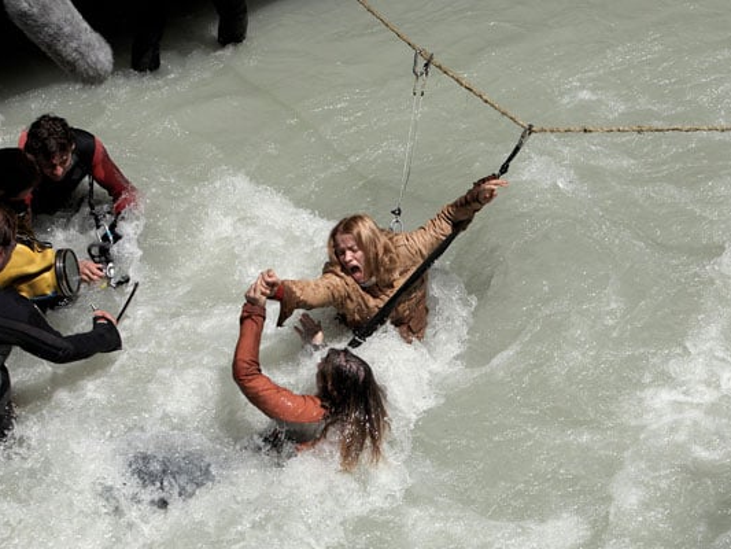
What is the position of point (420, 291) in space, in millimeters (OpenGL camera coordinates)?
(274, -85, -9805)

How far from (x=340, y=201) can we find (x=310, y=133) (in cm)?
125

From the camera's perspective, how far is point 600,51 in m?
15.2

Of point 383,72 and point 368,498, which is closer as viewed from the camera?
point 368,498

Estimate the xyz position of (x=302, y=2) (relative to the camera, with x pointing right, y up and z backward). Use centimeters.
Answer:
(-55, 236, -1701)

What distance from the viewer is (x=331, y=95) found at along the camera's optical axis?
1455 centimetres

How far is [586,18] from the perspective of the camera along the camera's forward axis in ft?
52.6

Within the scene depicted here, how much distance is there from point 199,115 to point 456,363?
4508 mm

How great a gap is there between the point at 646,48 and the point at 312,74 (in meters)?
2.62

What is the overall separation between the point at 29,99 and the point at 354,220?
6262 millimetres

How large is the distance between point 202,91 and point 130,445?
592 centimetres

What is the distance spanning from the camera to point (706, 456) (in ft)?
30.3

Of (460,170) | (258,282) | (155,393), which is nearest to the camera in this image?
(258,282)

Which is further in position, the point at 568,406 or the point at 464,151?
the point at 464,151

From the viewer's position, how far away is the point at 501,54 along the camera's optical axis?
15330 mm

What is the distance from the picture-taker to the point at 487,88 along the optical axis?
14588 millimetres

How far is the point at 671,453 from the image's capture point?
927cm

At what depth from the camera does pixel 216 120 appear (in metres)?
14.1

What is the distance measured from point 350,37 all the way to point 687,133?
356 centimetres

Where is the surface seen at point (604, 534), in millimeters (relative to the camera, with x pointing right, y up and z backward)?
(1050, -1143, -8650)

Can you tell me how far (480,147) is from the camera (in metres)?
13.4

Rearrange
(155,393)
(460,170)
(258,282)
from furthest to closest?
(460,170)
(155,393)
(258,282)

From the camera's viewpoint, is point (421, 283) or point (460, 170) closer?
point (421, 283)
